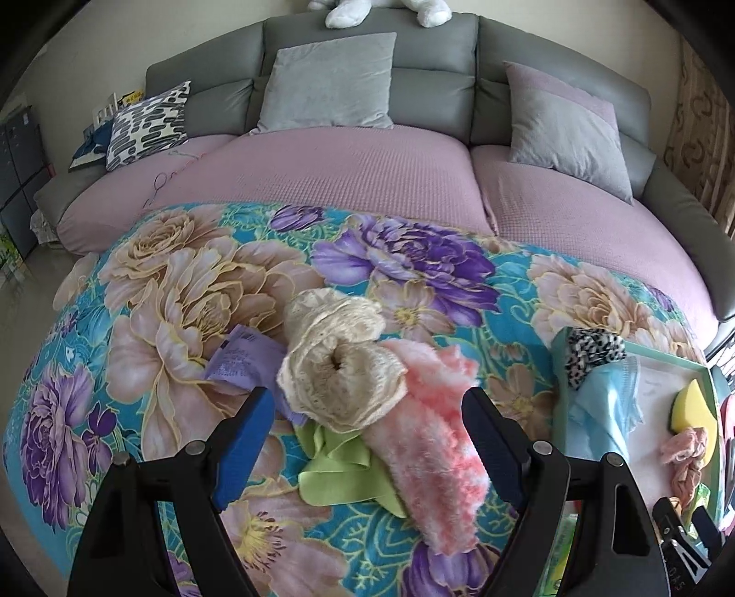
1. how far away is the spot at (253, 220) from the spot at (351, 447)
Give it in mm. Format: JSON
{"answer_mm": 314}
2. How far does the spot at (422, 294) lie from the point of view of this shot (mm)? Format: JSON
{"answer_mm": 271}
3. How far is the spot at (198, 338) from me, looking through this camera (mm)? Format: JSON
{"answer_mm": 235}
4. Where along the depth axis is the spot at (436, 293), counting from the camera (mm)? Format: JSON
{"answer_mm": 273}
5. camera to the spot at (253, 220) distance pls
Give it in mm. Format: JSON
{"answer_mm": 348}
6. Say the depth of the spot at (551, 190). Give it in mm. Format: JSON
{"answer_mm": 451}
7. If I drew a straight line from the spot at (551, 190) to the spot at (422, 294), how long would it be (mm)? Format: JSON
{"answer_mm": 445}
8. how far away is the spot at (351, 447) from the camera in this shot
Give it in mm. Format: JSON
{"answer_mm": 172}
